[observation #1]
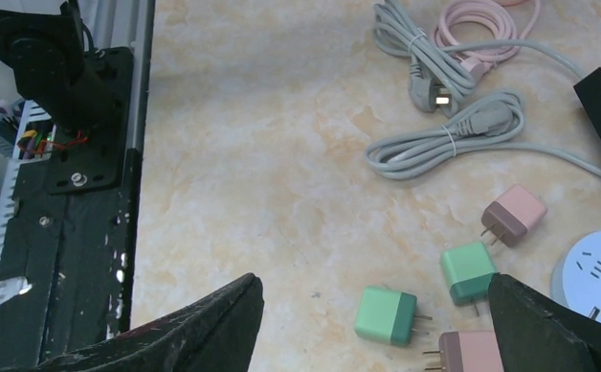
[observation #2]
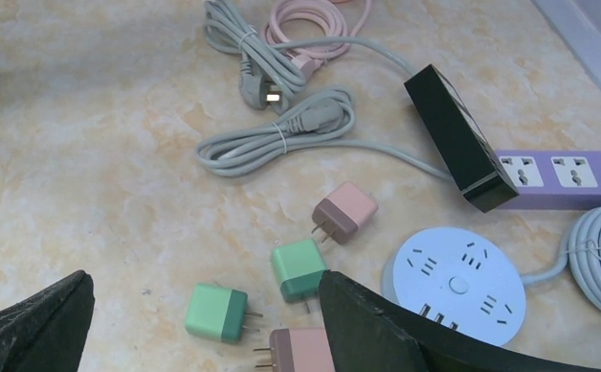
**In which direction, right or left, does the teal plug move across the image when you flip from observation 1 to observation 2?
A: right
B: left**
B

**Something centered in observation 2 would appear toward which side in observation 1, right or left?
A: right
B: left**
A

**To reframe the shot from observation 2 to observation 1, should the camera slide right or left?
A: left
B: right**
A

